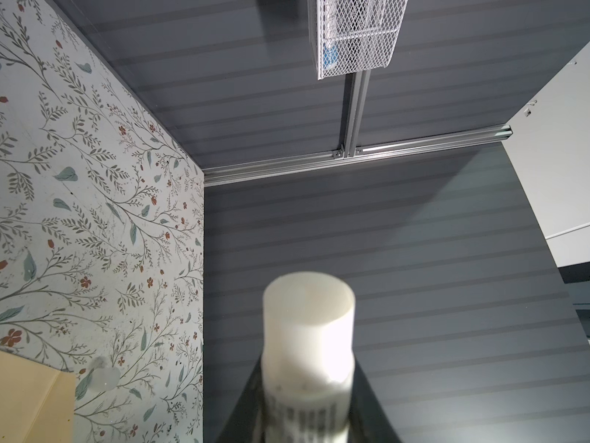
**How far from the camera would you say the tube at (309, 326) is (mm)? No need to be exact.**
Approx. 57 mm.

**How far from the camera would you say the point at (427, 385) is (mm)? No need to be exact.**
Approx. 573 mm.

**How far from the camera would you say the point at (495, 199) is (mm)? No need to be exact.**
Approx. 683 mm.

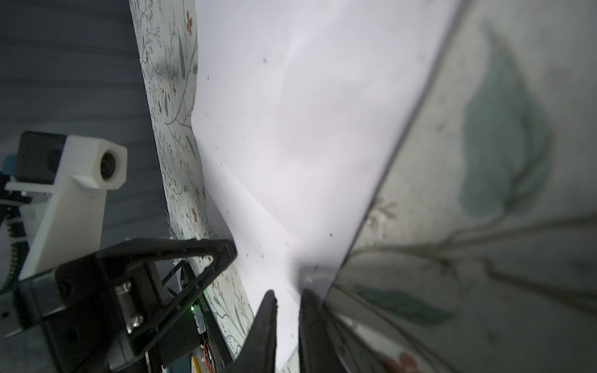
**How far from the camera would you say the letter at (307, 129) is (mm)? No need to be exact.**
Approx. 67 mm.

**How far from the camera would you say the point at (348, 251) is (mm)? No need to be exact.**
Approx. 70 mm.

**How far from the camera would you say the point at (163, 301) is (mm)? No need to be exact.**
Approx. 155 mm.

